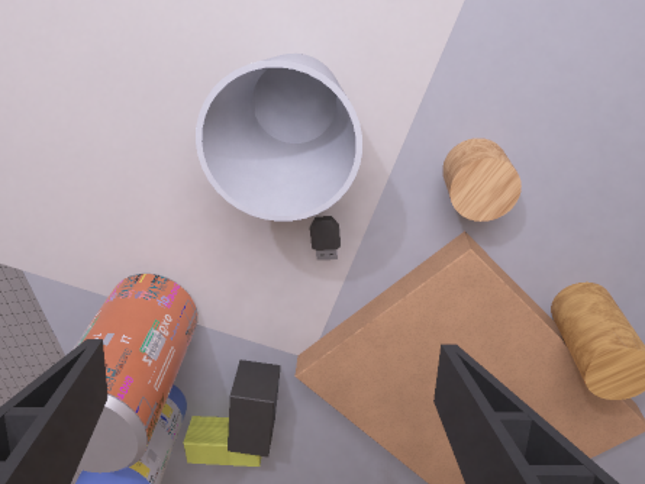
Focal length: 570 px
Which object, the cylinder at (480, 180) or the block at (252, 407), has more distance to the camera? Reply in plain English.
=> Seen from the camera, of the cylinder at (480, 180) and the block at (252, 407) the further one is the block.
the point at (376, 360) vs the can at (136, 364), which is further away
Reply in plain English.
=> When the point at (376, 360) and the can at (136, 364) are compared by camera distance, the farther is the point at (376, 360).
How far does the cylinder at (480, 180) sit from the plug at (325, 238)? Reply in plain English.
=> The plug at (325, 238) and the cylinder at (480, 180) are 10.4 cm apart.
